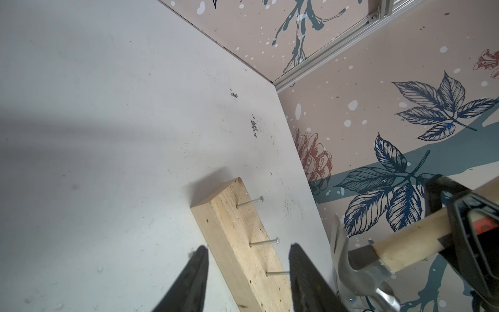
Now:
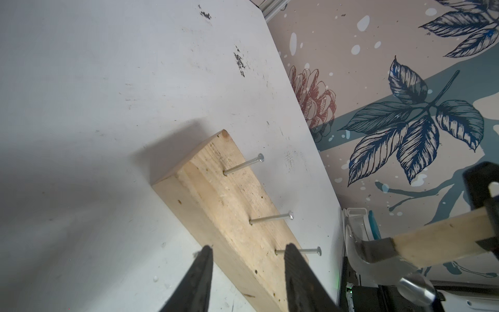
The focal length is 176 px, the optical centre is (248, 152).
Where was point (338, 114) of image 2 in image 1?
[334, 172]
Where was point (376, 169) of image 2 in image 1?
[369, 227]
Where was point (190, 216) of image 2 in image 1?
[212, 232]
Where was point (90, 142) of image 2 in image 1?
[164, 176]
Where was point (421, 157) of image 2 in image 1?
[407, 221]
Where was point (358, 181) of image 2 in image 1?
[353, 237]
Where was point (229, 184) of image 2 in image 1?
[238, 215]
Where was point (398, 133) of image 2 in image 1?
[385, 196]
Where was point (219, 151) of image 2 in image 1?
[235, 191]
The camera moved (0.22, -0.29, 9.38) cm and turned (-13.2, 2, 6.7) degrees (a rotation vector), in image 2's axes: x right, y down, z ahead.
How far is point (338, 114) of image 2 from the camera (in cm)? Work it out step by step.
Same point in image 1: (334, 172)
Lens distortion: small
Corrected for the turn = (334, 172) rotated by (13.2, -2, -6.7) degrees = (326, 122)
Disparity in x = 326 - 338 = -12 px
Pixels from centre = 326 - 248 = 78 px
Depth = (focal length × move right - pixels from centre × move ahead) / disparity = (176 × 0.22 - 78 × 9.38) / (-12) = (38.72 - 731.64) / (-12) = -692.92 / (-12) = 57.7 cm
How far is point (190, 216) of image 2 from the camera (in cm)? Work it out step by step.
Same point in image 1: (212, 232)
Lens distortion: small, but non-square pixels can throw off triangulation
Depth ≈ 14.7 cm
